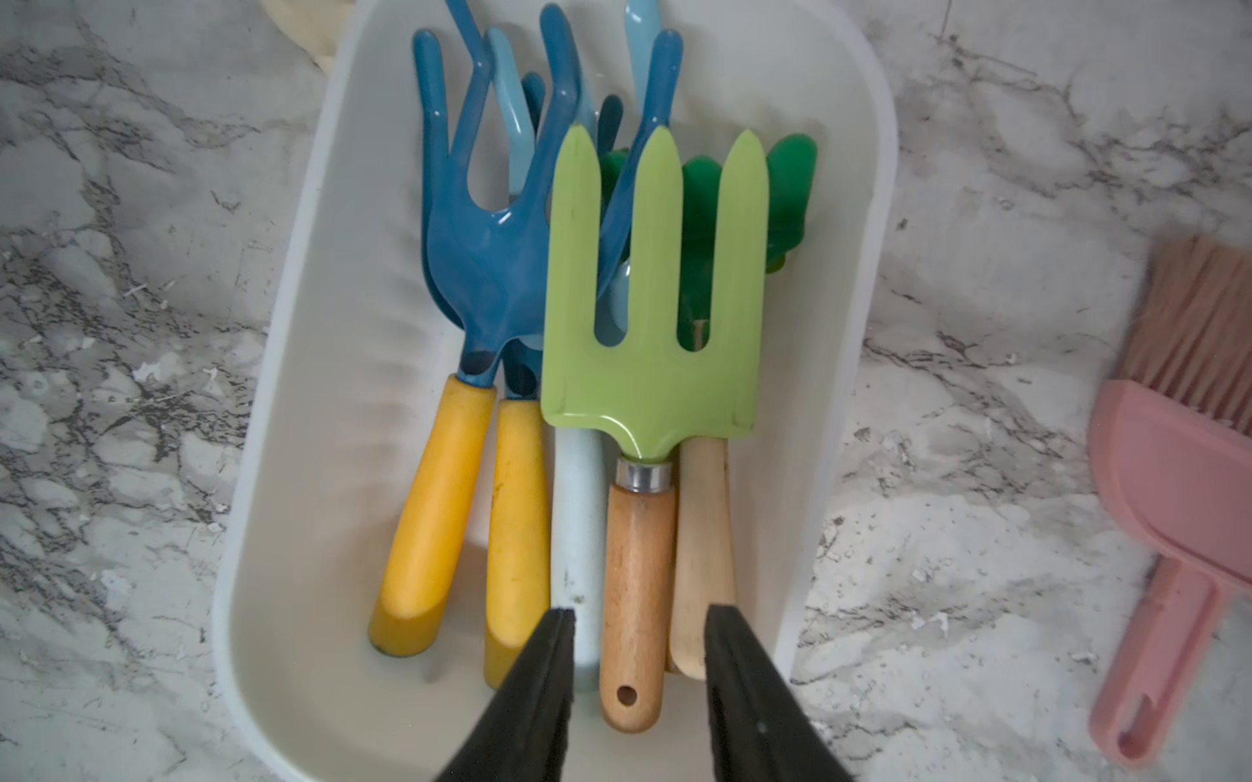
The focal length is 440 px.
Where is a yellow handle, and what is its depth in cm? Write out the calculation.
Location: (428, 541)
Opposite edges: (395, 656), (472, 387)
Size in the image = sqrt((472 - 395)^2 + (656 - 387)^2) = 280 px
Physical size ≈ 8.9 cm
Distance from the camera = focal length * physical size / size in the image = 440 * 8.9 / 280 = 14.0 cm
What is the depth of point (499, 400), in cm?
15.8
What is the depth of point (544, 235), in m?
0.143
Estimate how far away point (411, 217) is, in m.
0.166
